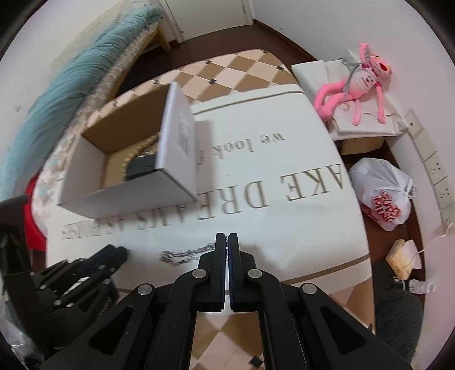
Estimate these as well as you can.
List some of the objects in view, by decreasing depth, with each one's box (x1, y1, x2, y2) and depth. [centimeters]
1. white cloth: [291, 60, 407, 140], 52.9 cm
2. white cloth: [47, 85, 371, 293], 17.4 cm
3. black object: [125, 153, 156, 181], 14.6 cm
4. white cardboard box: [57, 82, 197, 219], 14.1 cm

